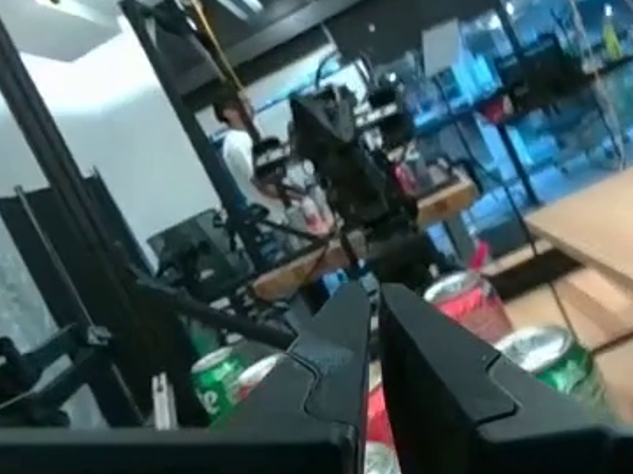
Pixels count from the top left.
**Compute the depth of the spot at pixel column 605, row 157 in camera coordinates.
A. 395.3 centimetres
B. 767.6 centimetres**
A.

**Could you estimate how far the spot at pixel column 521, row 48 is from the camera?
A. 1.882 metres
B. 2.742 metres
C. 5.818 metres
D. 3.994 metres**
D.

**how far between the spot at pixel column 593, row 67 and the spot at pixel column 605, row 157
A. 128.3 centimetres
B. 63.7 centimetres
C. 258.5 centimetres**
B.

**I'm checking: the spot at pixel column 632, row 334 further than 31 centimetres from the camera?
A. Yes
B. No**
A.

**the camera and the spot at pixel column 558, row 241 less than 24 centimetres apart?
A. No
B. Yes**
A.

